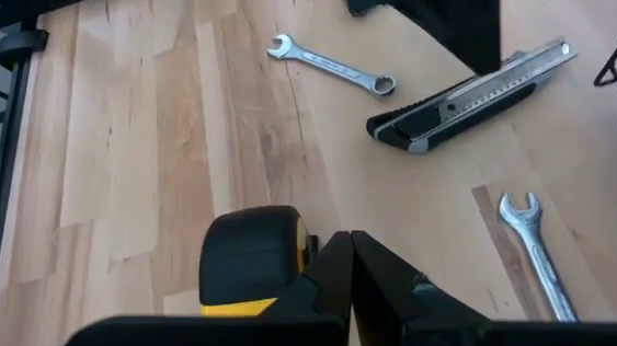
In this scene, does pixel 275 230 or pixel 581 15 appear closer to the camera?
pixel 275 230

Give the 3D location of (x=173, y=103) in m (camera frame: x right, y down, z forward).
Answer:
(-0.118, -0.061, 0.313)

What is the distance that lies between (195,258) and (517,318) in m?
0.207

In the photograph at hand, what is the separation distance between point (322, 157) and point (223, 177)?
78 millimetres

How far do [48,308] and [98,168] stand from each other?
0.369ft

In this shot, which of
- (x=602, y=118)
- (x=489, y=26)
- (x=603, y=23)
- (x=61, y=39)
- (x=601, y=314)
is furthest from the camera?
(x=61, y=39)

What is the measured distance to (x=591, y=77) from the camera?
0.804 ft

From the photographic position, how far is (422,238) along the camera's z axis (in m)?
0.224

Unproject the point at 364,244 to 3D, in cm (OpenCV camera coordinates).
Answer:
(1.4, 1.9, 9.1)

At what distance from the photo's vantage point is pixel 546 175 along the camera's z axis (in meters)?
0.224

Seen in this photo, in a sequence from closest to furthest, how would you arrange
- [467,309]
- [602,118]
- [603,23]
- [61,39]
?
1. [467,309]
2. [602,118]
3. [603,23]
4. [61,39]

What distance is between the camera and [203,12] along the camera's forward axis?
1.160 ft

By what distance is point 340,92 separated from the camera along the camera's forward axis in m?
0.282

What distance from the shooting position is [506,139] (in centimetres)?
23.9

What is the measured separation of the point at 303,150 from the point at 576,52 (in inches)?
8.44

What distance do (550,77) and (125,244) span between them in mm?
328

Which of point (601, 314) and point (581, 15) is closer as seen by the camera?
point (601, 314)

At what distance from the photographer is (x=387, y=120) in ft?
0.802

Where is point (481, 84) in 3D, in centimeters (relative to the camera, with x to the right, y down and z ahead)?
(11.9, -6.1, 24.2)

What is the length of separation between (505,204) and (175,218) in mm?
229

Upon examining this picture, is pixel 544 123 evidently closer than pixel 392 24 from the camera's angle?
Yes

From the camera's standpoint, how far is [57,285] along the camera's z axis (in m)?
0.263

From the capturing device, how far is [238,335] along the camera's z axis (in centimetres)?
3.4
